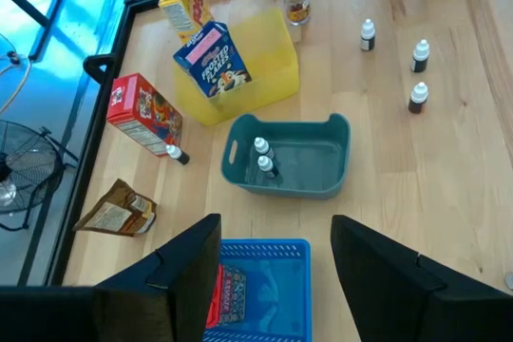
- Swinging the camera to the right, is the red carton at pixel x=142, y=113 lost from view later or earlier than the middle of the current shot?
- earlier
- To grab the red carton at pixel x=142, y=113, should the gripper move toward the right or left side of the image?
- left
